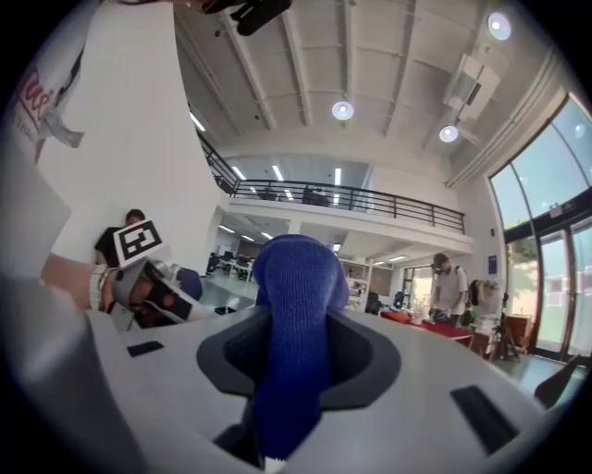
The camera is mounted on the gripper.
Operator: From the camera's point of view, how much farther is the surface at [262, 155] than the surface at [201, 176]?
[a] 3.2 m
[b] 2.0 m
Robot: [a] 3.2 m
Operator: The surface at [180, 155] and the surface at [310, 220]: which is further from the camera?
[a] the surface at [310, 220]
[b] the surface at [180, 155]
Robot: [a] the surface at [310, 220]
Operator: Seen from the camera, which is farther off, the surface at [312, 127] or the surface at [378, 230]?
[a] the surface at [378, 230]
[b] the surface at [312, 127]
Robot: [b] the surface at [312, 127]
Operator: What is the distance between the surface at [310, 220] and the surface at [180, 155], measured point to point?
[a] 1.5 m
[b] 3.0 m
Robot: [b] 3.0 m
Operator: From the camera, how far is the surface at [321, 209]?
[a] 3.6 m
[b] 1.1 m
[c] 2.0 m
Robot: [a] 3.6 m
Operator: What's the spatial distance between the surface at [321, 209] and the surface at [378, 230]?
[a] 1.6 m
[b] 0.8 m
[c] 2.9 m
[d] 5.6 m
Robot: [a] 1.6 m
